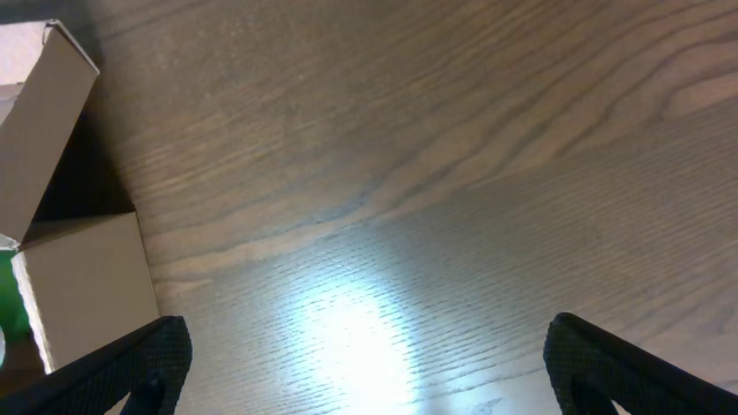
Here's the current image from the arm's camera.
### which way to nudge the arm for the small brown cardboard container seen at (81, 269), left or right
left

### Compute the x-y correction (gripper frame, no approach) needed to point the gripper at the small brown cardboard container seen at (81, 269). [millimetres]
183 left, then 65 down

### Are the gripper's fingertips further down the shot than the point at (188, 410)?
no

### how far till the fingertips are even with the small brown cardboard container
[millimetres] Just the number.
126

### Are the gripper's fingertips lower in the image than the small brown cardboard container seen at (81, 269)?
yes

